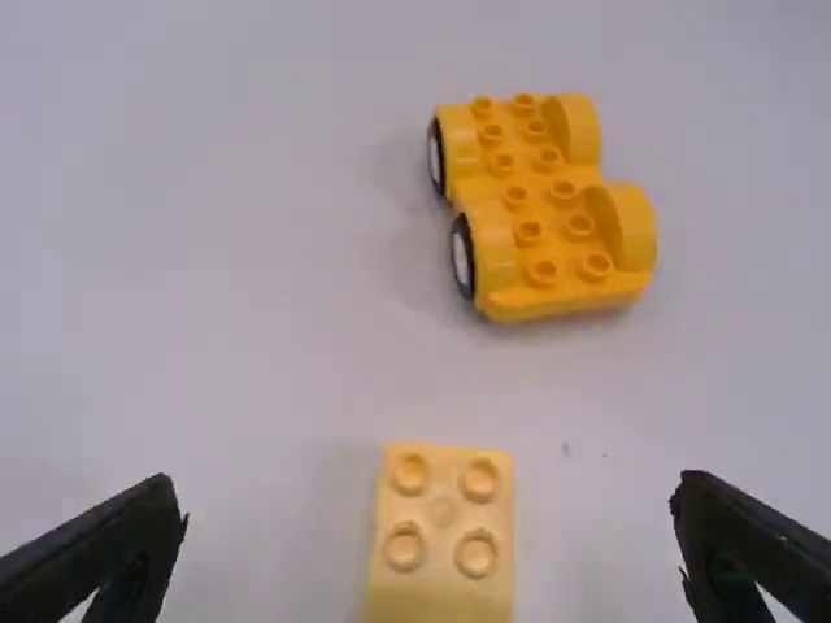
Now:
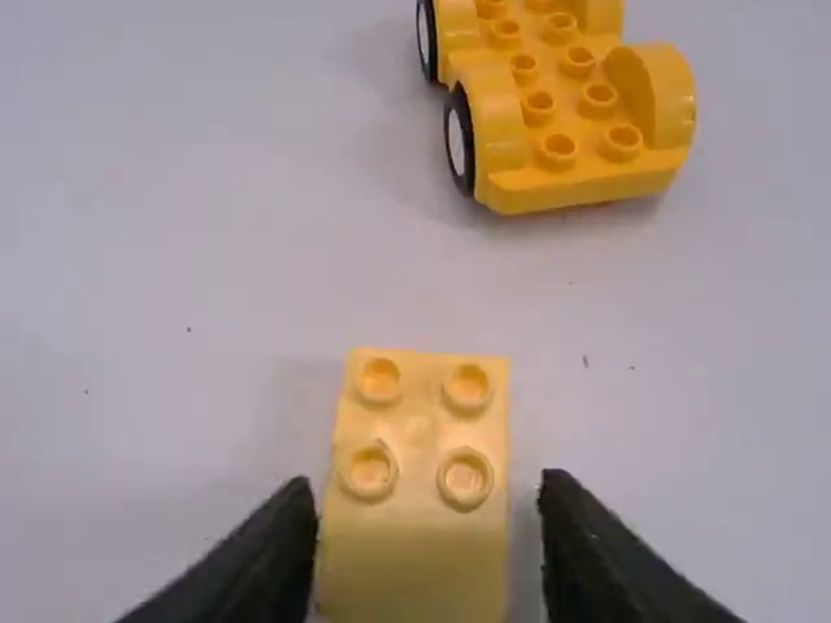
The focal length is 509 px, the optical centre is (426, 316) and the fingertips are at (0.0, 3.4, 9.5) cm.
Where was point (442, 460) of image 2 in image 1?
[461, 539]
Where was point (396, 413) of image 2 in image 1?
[424, 499]
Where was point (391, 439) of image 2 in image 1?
[420, 520]
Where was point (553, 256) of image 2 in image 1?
[541, 356]
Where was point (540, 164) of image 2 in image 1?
[530, 283]
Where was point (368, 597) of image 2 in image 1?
out of view
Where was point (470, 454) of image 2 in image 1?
[483, 534]
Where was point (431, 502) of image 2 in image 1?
[452, 573]
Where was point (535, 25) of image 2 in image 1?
[528, 157]
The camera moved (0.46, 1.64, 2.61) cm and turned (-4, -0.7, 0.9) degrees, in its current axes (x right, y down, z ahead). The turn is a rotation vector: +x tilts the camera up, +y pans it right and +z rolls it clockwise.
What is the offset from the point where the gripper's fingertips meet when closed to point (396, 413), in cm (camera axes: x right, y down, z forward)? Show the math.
In image 1: (424, 499)
Lens distortion: small
Corrected for the turn = (424, 499) rotated by (4, 0.7, -0.9) degrees = (433, 460)
Shift in y = 460 - 413 = 47 px
Pixels from centre = 460 - 316 = 144 px
Depth = (focal length * move down - pixels from centre * move ahead) / shift = (509 * 1.64 - 144 * 2.61) / 47 = (834.76 - 375.84) / 47 = 458.92 / 47 = 9.8 cm
Right of the camera = (x - centre x) * depth / focal length = (396 - 426) * 9.8 / 509 = -0.6 cm
Down from the camera = (y - centre y) * depth / focal length = (413 - 316) * 9.8 / 509 = 1.9 cm
Offset = (right, down, depth) - fingertips = (-0.6, 1.9, 9.8) - (0.0, 3.4, 9.5) = (-0.6, -1.5, 0.3) cm
Between the fingers? maybe
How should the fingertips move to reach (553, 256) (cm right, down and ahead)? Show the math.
In image 1: (541, 356)
Lens distortion: small
Corrected for the turn = (541, 356) rotated by (4, 0.7, -0.9) degrees = (548, 319)
Shift in y = 319 - 256 = 63 px
Pixels from centre = 319 - 316 = 3 px
Depth = (focal length * move down - pixels from centre * move ahead) / shift = (509 * 1.64 - 3 * 2.61) / 63 = (834.76 - 7.83) / 63 = 826.93 / 63 = 13.1 cm
Right of the camera = (x - centre x) * depth / focal length = (553 - 426) * 13.1 / 509 = 3.3 cm
Down from the camera = (y - centre y) * depth / focal length = (256 - 316) * 13.1 / 509 = -1.5 cm
Offset = (right, down, depth) - fingertips = (3.3, -1.5, 13.1) - (0.0, 3.4, 9.5) = (3.3, -4.9, 3.6) cm
Between the fingers? no
